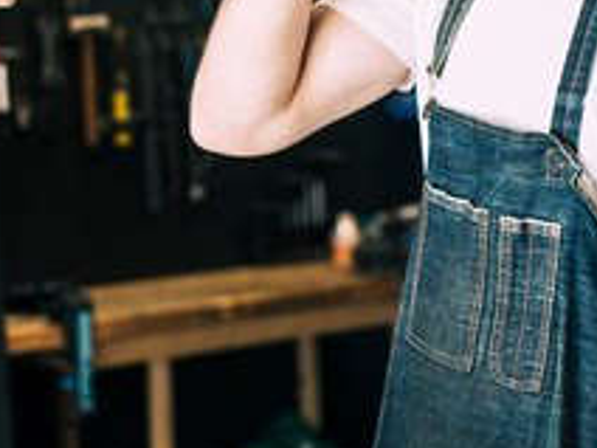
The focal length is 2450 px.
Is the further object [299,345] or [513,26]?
[299,345]

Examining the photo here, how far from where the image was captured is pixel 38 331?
6.62 m

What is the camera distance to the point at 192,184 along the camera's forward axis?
26.0 ft

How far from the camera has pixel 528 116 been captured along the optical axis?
279 centimetres

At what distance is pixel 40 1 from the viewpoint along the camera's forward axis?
7.50m

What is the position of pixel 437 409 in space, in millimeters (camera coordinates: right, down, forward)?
(161, 216, 2863)

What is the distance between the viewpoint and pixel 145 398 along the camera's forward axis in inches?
310

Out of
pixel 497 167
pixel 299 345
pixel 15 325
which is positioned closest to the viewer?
pixel 497 167

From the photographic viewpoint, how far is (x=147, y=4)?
7772 mm

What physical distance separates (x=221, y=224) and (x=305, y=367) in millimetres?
552

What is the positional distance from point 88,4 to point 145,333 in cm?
120

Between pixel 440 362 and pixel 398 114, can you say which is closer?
pixel 440 362

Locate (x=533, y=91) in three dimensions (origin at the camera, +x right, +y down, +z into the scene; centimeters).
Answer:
(26, -15, 278)

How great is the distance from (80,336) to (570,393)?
3.97 m

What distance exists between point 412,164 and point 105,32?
60.3 inches

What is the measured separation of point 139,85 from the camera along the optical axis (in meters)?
7.71

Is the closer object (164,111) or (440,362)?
(440,362)

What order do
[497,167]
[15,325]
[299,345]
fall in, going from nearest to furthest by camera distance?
1. [497,167]
2. [15,325]
3. [299,345]

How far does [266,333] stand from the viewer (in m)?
7.33

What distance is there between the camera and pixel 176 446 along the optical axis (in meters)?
8.15

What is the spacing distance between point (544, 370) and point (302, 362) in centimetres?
533

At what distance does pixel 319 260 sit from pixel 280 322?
3.12ft

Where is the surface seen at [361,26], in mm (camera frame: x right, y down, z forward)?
(79, -247, 3076)
